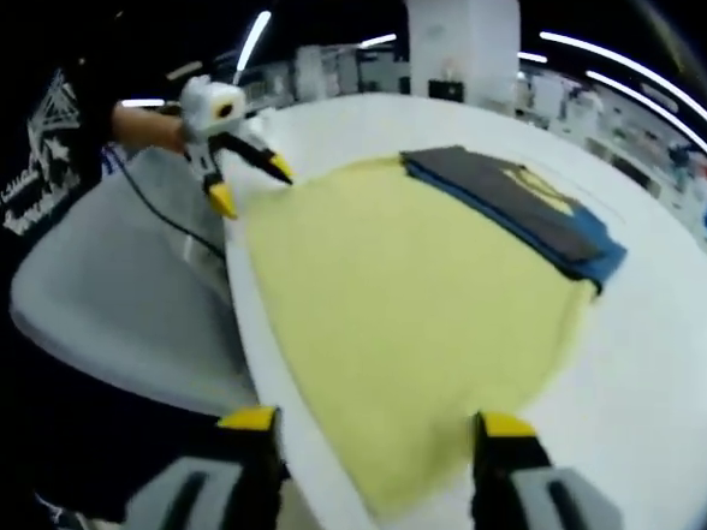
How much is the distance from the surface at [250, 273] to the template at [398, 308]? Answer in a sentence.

The vector from the surface at [250, 273] to the template at [398, 308] has a length of 13.7 cm.

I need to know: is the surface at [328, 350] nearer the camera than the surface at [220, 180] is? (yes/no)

yes

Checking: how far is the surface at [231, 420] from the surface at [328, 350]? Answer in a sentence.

The estimated distance from the surface at [328, 350] to the surface at [231, 420] is 8.1 cm.

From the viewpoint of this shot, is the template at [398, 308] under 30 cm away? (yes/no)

yes

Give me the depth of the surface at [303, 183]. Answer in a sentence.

As far as I can tell, the surface at [303, 183] is 35.3 cm from the camera.

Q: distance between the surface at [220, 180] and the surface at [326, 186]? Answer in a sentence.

Taking depth into account, the surface at [220, 180] and the surface at [326, 186] are 14.1 cm apart.

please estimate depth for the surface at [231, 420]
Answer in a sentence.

Along the camera's viewing axis, the surface at [231, 420] is 8.2 cm out.

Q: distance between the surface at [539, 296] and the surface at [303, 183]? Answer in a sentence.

Measured point to point, the surface at [539, 296] and the surface at [303, 183] are 32.5 cm apart.

